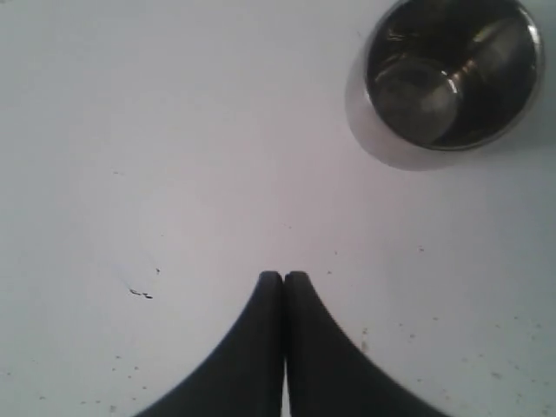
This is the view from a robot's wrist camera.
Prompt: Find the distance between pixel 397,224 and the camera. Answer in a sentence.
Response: It's roughly 241 millimeters from the lens.

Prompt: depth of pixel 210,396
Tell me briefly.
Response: Somewhere near 63 millimeters.

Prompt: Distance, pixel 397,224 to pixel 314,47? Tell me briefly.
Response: About 113 millimeters.

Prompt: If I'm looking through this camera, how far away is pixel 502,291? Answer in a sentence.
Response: Its depth is about 234 millimeters.

